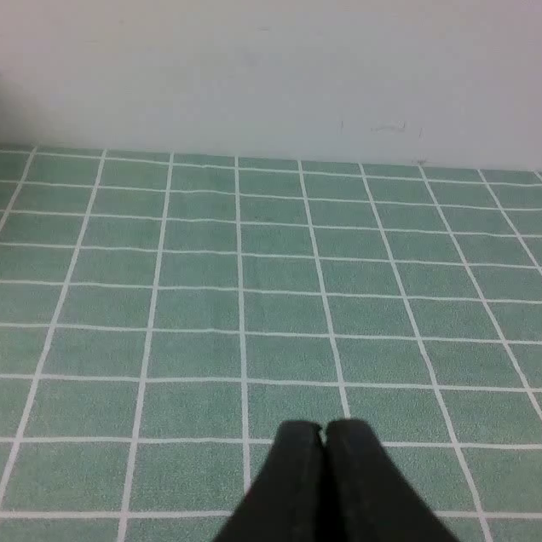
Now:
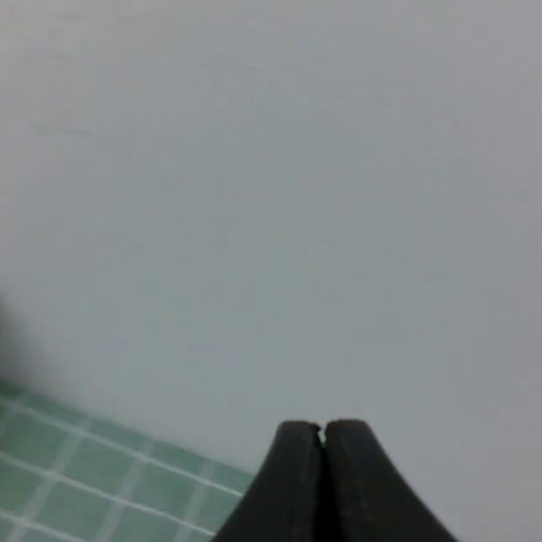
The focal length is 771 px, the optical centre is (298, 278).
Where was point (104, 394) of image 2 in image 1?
[111, 120]
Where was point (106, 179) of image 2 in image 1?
out of view
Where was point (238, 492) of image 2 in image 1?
[269, 166]
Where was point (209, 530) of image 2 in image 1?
[255, 192]
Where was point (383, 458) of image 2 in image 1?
on the gripper
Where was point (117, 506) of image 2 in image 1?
[167, 194]
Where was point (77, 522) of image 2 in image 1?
[132, 208]
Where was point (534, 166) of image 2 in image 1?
out of view
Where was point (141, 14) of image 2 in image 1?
out of view
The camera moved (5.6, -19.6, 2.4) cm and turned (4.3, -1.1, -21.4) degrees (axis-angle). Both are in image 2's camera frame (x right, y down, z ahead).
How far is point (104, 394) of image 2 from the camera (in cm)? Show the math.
Same point in image 1: (111, 120)
Lens distortion: small
Corrected for the turn = (111, 120) rotated by (-4.3, 1.1, 21.4) degrees = (188, 125)
Shift in y = 125 − 394 = -269 px
Pixels from centre = 125 − 278 = -153 px
Depth = (focal length × move down − pixels from centre × move ahead) ÷ shift = (771 × (-19.6) − (-153) × 2.4) ÷ (-269) = (-15111.6 − (-367.2)) ÷ (-269) = -14744.4 ÷ (-269) = 54.8 cm
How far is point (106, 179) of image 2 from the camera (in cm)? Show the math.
Same point in image 1: out of view, so can't triangulate
Estimated depth ≈ 45.6 cm
